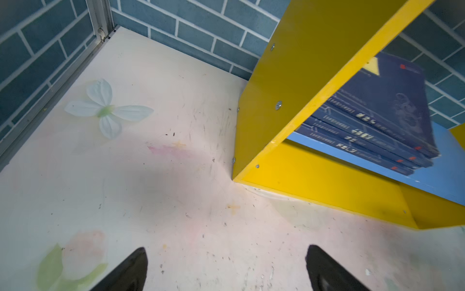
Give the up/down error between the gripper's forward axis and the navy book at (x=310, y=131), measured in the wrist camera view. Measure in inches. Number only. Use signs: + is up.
+1.2
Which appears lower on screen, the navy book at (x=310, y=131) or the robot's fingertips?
the robot's fingertips
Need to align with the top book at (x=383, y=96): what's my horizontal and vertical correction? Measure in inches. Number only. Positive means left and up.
(-7.3, +2.4)
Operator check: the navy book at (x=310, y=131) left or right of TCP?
right
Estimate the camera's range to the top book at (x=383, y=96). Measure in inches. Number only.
7.6
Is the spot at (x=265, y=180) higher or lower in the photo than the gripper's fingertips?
higher
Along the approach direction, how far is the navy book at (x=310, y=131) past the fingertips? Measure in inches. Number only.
4.0
